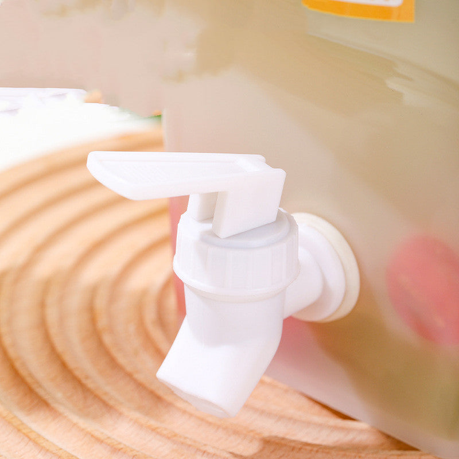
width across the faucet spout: 0.023 m
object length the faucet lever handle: 0.044 m
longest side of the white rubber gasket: 0.027 m
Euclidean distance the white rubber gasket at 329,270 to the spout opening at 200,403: 0.050 m
